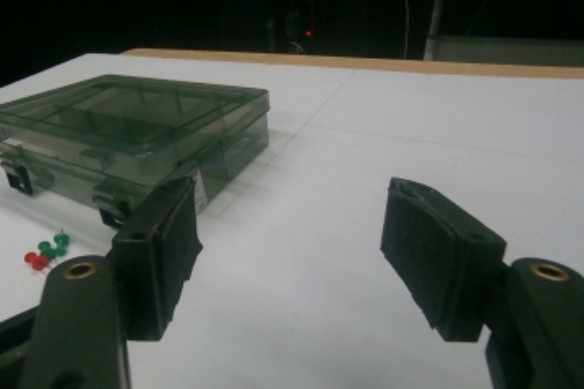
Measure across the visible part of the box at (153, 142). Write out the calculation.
True span: about 20.6 cm
Edges: (5, 172), (264, 120)
Span in the image = sqrt((264 - 5)^2 + (172 - 120)^2) = 264 px
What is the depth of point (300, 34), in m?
1.822
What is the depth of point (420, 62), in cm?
45.5
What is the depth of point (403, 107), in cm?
32.5
